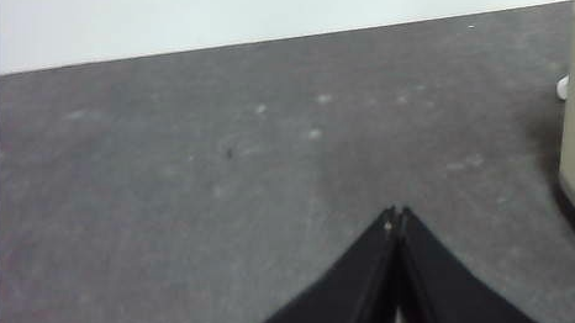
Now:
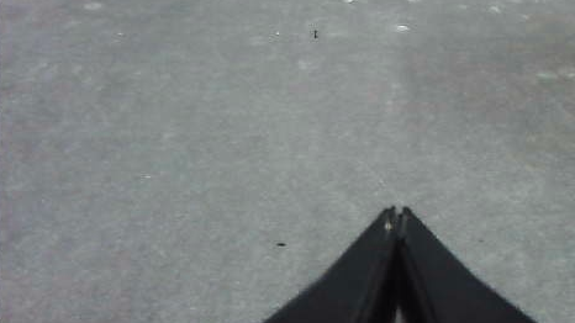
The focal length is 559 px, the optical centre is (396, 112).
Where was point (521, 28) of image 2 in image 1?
[427, 118]
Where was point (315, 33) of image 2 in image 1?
[228, 154]
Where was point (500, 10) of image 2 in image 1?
[407, 100]
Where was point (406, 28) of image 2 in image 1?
[319, 134]
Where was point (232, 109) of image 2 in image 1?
[149, 256]
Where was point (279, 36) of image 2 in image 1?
[193, 162]
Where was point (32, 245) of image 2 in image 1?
out of view
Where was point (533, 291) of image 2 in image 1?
out of view
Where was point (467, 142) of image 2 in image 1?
hidden
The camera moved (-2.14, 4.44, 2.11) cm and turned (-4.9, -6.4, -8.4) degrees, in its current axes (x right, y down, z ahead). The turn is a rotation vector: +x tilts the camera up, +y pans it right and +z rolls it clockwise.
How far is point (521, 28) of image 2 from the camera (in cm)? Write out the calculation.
Same point in image 1: (427, 118)
Lens distortion: small
Corrected for the turn = (427, 118) rotated by (4.9, 6.4, 8.4) degrees = (493, 79)
Parallax in y = 79 − 28 = 51 px
Pixels from centre = 79 − 112 = -33 px
Depth = (focal length × move down − pixels from centre × move ahead) / parallax = (559 × 4.44 − (-33) × 2.11) / 51 = (2481.96 − (-69.63)) / 51 = 2551.59 / 51 = 50.0 cm
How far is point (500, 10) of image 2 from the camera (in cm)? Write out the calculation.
Same point in image 1: (407, 100)
Lens distortion: small
Corrected for the turn = (407, 100) rotated by (4.9, 6.4, 8.4) degrees = (475, 58)
Parallax in y = 58 − 10 = 48 px
Pixels from centre = 58 − 112 = -54 px
Depth = (focal length × move down − pixels from centre × move ahead) / parallax = (559 × 4.44 − (-54) × 2.11) / 48 = (2481.96 − (-113.94)) / 48 = 2595.9 / 48 = 54.1 cm
